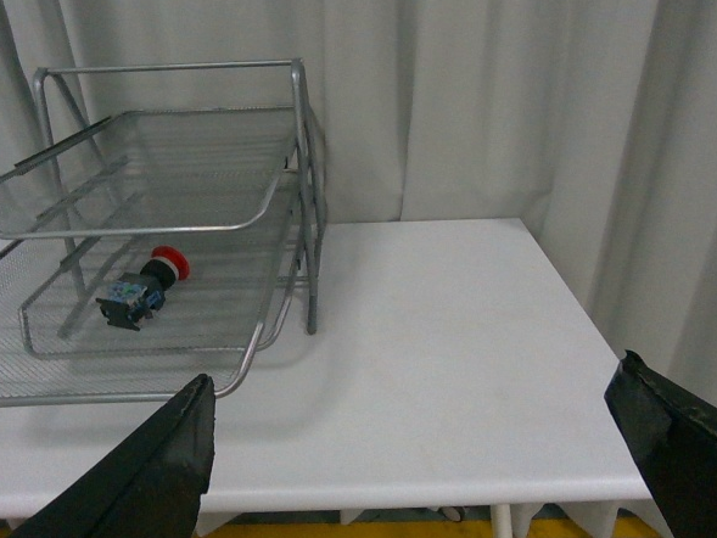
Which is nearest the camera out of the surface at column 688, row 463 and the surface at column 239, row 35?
The surface at column 688, row 463
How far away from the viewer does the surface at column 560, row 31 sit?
62.1 cm
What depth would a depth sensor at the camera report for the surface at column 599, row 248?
69.5 cm
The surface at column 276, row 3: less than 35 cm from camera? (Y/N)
N
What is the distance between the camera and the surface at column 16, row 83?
63.1 cm
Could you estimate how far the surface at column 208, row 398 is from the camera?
9.6 cm
